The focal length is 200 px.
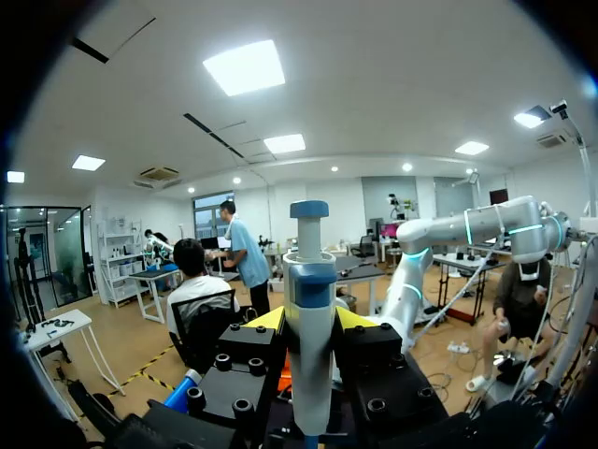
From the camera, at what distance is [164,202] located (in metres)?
4.50

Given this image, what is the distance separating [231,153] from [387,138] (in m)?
2.72

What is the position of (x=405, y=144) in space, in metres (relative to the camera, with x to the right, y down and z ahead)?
(1.839, -1.687, 3.154)

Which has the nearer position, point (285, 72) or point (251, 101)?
point (285, 72)

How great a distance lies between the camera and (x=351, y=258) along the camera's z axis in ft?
8.91

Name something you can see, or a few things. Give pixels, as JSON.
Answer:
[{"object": "pipette", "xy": [309, 271]}]

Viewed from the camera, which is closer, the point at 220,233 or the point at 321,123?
the point at 321,123

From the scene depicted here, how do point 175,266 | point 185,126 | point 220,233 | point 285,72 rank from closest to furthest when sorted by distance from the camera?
point 285,72 < point 185,126 < point 175,266 < point 220,233

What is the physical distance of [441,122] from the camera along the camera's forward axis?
2.10m

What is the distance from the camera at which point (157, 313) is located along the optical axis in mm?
2456

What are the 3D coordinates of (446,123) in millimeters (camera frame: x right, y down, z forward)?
(2065, -1664, 2095)

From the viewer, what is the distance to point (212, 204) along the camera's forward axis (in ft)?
17.94

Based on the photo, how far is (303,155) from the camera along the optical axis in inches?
145.46

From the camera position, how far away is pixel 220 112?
1.80m

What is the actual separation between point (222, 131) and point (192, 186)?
8.750ft

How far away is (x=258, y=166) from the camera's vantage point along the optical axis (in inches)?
148.72

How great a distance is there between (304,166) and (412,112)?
2.54 meters

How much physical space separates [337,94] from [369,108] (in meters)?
0.51
